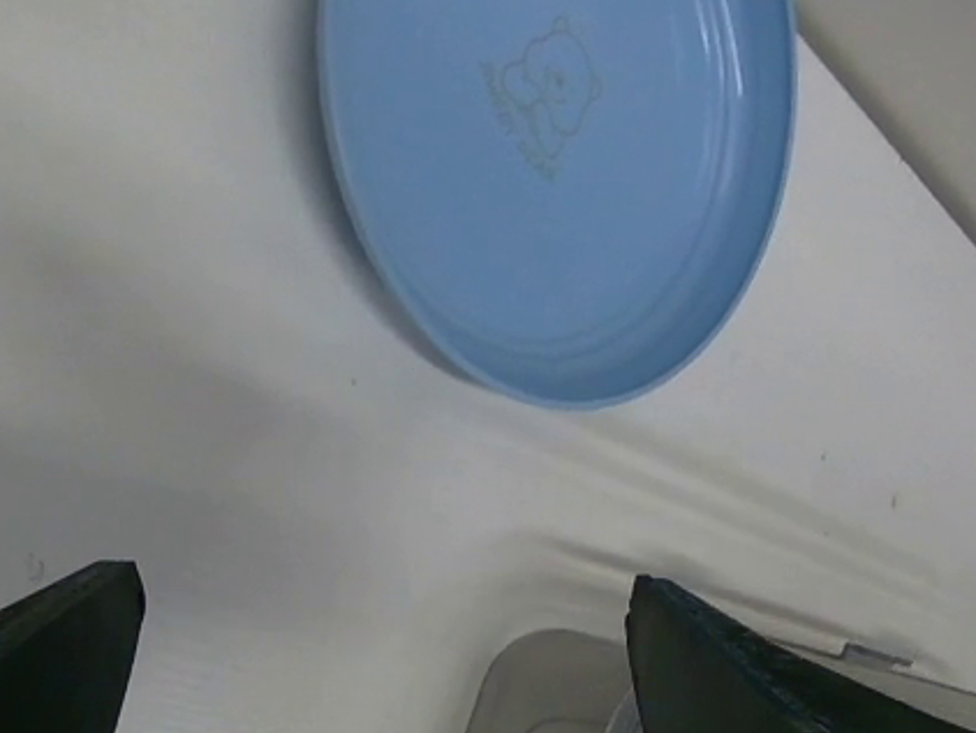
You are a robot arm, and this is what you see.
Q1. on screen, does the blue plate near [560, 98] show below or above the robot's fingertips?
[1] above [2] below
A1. [1]

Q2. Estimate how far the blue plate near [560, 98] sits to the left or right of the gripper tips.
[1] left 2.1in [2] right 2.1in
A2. [2]

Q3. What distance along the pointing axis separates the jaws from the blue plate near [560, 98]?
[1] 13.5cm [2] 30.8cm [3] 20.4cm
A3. [3]

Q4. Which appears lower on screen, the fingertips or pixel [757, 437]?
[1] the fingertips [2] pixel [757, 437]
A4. [1]

